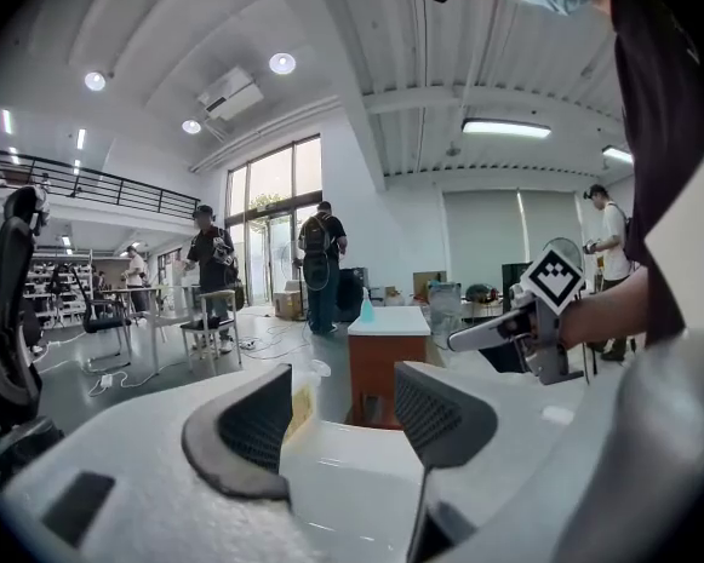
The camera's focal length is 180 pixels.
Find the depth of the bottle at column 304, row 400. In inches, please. The bottle at column 304, row 400 sits about 11.2 in away.
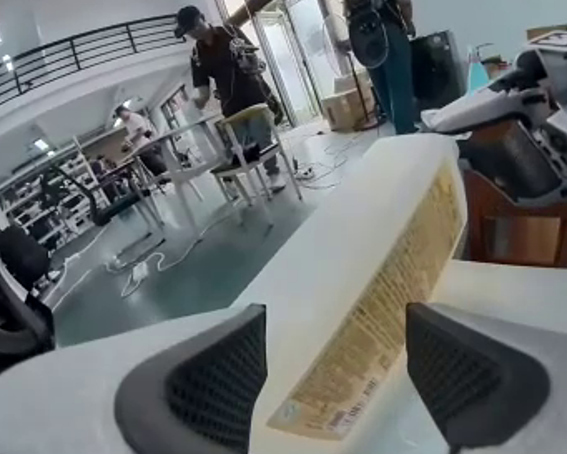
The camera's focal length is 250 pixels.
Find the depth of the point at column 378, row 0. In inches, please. The point at column 378, row 0 sits about 50.8 in away.
